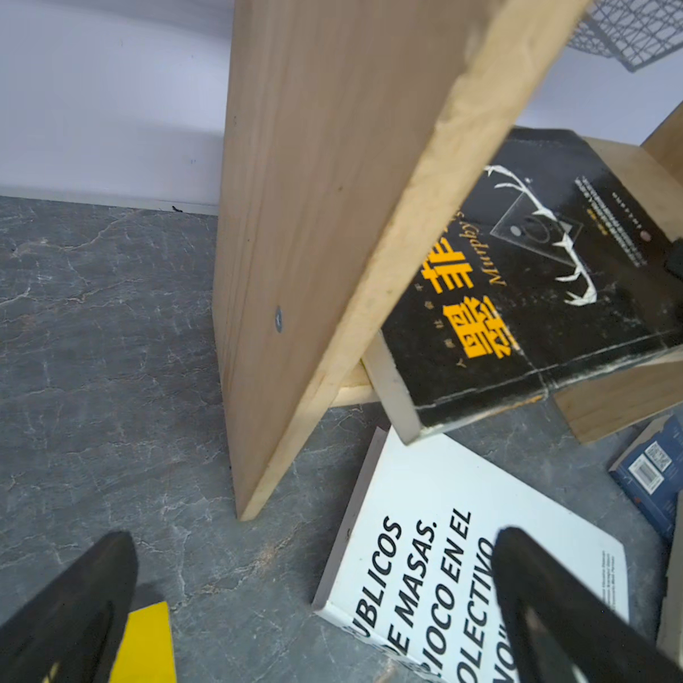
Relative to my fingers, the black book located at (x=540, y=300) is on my right.
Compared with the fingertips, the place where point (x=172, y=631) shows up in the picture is lower.
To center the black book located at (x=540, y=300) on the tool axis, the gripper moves 10.4 cm right and 2.6 cm up.
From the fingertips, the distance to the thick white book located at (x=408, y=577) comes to 22.5 cm.
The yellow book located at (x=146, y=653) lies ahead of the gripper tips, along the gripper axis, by 7.0 cm.
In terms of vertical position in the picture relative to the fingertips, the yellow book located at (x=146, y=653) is further down.
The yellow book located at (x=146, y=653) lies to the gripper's left.
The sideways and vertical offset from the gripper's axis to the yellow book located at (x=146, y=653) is 9.8 cm left and 18.2 cm down.
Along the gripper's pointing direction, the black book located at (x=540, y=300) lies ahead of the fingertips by 9.4 cm.
